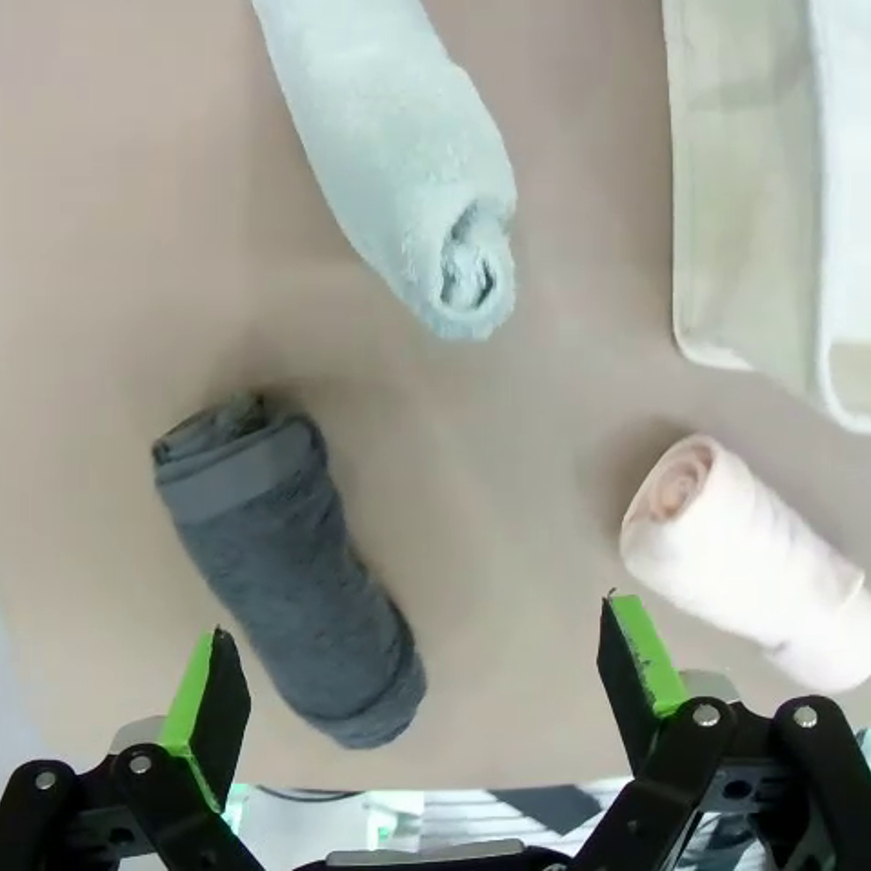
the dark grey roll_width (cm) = 6.8
